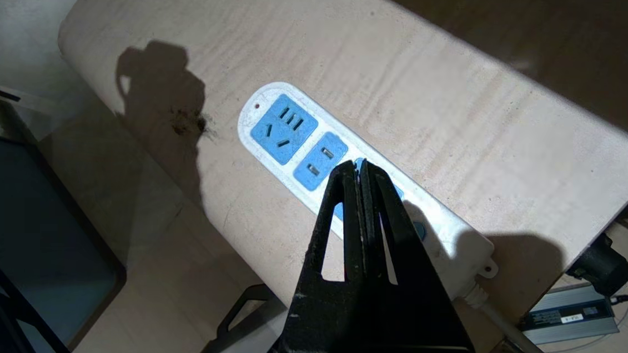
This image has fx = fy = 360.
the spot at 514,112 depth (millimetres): 189
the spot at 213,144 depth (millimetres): 273
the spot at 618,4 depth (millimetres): 182
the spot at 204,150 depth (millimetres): 276
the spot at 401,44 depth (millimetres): 228
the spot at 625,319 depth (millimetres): 668
